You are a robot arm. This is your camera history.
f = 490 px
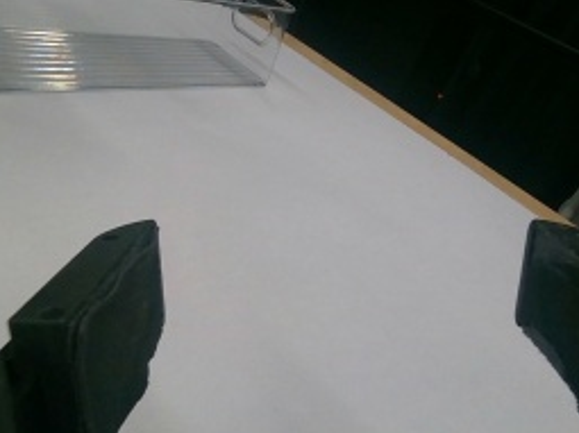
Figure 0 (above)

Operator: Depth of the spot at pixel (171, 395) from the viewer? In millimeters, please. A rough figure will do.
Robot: 183 mm.
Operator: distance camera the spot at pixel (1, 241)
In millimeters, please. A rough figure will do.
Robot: 213 mm.
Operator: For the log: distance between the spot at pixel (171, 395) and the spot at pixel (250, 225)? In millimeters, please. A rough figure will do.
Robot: 120 mm.
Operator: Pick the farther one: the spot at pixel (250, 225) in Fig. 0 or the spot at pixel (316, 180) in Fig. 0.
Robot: The spot at pixel (316, 180) in Fig. 0.
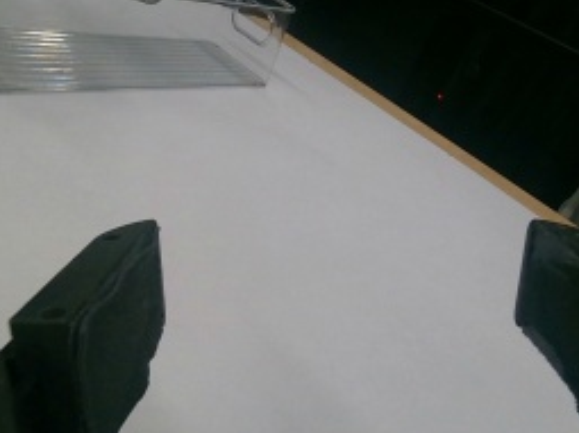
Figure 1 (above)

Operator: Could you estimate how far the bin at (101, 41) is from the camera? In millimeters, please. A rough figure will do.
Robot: 359 mm.
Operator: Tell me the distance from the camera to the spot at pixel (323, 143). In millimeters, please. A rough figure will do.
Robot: 405 mm.
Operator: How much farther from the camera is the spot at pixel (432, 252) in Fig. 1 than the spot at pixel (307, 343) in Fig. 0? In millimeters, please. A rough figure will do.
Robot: 101 mm.
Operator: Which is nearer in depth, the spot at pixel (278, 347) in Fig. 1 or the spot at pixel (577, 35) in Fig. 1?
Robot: The spot at pixel (278, 347) in Fig. 1.
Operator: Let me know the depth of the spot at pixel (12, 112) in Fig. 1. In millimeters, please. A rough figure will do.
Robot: 290 mm.
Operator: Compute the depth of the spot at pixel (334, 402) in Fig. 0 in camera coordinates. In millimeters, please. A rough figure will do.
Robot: 205 mm.
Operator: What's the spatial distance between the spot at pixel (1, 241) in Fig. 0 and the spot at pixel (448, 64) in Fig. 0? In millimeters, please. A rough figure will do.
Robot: 1520 mm.
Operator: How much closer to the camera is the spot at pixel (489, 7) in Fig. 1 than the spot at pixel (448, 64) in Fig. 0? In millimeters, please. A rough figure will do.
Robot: 427 mm.
